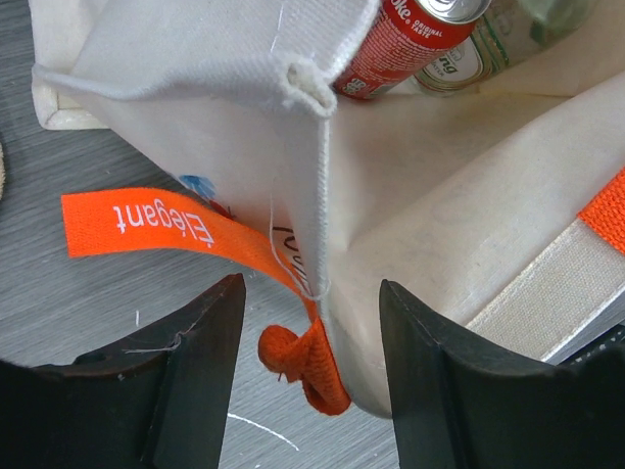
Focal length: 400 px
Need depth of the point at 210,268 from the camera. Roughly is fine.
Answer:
27 cm
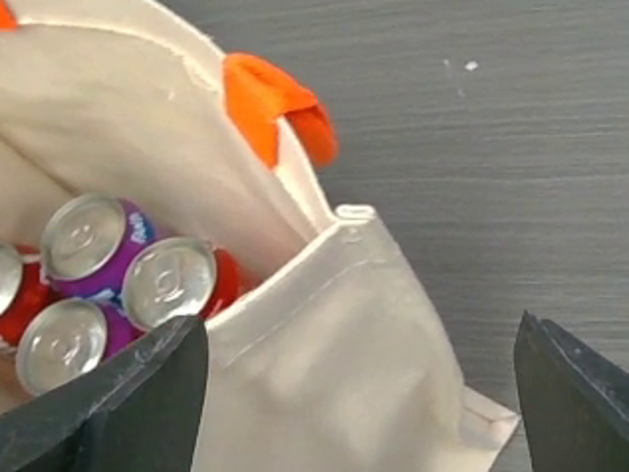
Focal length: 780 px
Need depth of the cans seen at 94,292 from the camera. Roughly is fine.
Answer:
43 cm
